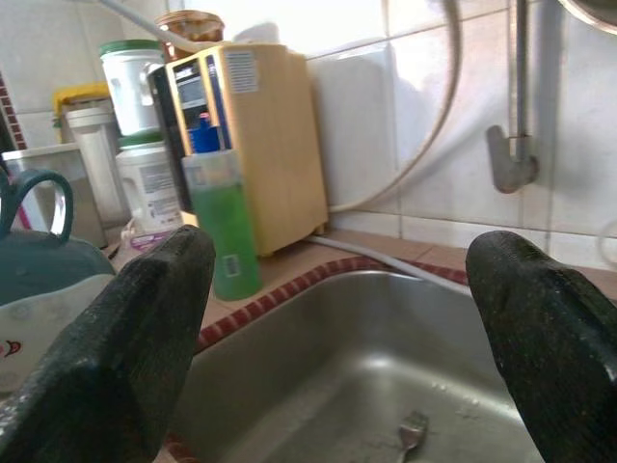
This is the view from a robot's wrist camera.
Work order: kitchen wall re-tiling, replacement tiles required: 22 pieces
[request] how far away is the small utensil at (413, 432) from the camera in this shot
[mm] Just the number.
[reply] 437
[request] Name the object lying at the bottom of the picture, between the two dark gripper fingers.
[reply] It is a metal fork.
[request] Looking at this photo, is pixel (230, 183) or pixel (145, 124) farther from where the picture was taken?
[reply] pixel (145, 124)
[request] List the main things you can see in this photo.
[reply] There is a metal sink with a fork in it, a bottle of green liquid, a yellowish box-shaped appliance, white tubs, a teal item with a handle, a hose and a tiled wall.
[request] Depth reading at pixel (387, 40)? [mm] Just the number.
[reply] 509
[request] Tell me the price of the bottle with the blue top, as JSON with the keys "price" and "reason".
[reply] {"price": null, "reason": "The price can't be told from the photo."}
[request] Which is the more faraway one, pixel (571, 304) or pixel (475, 171)?
[reply] pixel (475, 171)
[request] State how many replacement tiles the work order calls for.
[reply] 22 pieces
